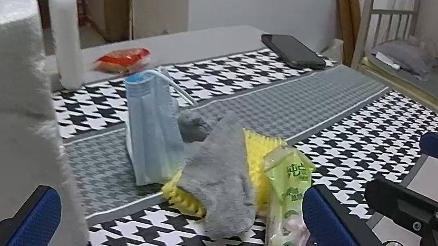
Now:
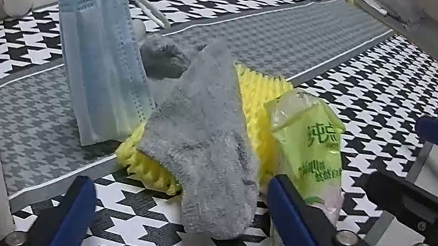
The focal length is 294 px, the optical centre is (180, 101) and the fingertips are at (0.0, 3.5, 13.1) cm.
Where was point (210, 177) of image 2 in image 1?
[224, 200]
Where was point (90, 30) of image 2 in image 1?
[148, 110]
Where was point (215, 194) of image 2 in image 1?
[227, 209]
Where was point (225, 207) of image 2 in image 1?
[233, 216]
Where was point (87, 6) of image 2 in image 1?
[146, 94]
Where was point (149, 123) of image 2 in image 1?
[185, 170]
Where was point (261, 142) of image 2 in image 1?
[261, 182]
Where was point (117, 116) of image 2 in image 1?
[162, 166]
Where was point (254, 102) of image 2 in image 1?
[257, 156]
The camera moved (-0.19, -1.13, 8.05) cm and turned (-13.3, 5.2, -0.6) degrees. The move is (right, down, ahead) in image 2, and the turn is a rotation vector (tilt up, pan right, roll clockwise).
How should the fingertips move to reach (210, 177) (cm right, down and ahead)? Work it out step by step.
Match in image 1: (224, 200)
Lens distortion: too large to triangulate
Estimated depth: about 12.6 cm
Right of the camera = (x - centre x) * depth / focal length = (210 - 180) * 12.6 / 294 = 1.3 cm
Down from the camera = (y - centre y) * depth / focal length = (177 - 101) * 12.6 / 294 = 3.3 cm
From the fingertips = (right, down, depth) - fingertips = (1.3, 3.3, 12.6) - (0.0, 3.5, 13.1) = (1.3, -0.2, -0.5) cm
Between the fingers? yes
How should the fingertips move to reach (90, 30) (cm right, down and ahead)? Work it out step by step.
Match in image 1: (148, 110)
Lens distortion: too large to triangulate
Estimated depth: about 12.8 cm
Right of the camera: about -4.2 cm
Down from the camera: about -3.3 cm
From the fingertips = (right, down, depth) - fingertips = (-4.2, -3.3, 12.8) - (0.0, 3.5, 13.1) = (-4.2, -6.8, -0.3) cm
Between the fingers? no
